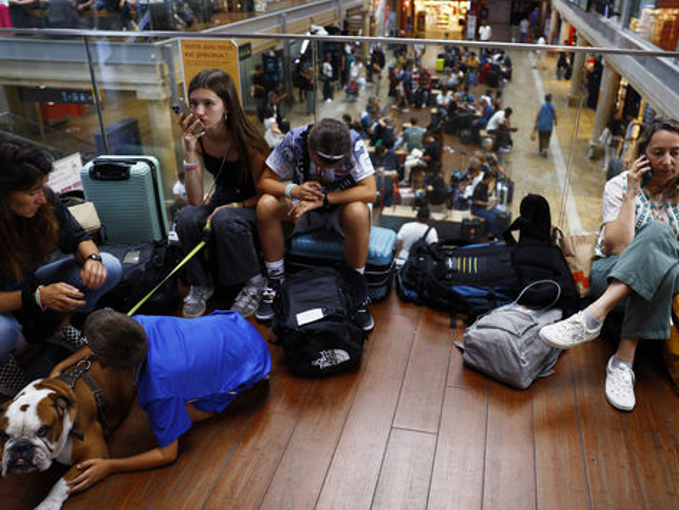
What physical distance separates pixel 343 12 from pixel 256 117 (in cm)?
1908

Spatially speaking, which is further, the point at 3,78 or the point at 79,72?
the point at 3,78

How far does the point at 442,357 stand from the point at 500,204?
5.14 ft

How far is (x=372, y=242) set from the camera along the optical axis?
122 inches

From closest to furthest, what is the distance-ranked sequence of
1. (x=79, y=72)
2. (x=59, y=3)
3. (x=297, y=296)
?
(x=297, y=296)
(x=79, y=72)
(x=59, y=3)

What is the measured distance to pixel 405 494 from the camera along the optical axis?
203 cm

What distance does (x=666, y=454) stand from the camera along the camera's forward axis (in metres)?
2.14

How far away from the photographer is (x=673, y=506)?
76.2 inches

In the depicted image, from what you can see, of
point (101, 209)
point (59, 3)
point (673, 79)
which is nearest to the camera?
point (101, 209)

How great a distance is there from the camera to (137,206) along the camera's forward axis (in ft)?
10.5

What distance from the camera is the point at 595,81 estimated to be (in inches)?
146

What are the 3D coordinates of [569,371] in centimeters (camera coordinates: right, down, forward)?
(113, 57, 262)

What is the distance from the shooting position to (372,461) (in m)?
2.17

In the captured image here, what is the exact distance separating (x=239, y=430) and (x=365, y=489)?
61 centimetres

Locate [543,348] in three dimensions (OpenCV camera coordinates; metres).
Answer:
(0.96, 0.44, 2.52)

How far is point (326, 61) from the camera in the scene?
3.78m

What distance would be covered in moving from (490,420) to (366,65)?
2.89 m

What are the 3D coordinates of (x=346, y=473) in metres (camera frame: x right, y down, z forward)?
(0.03, 0.84, 2.13)

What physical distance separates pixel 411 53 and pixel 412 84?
26 cm

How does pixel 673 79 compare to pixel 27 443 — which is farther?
pixel 673 79

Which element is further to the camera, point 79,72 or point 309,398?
point 79,72

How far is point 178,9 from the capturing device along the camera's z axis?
421 inches

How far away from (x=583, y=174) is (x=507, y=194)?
20.7 inches
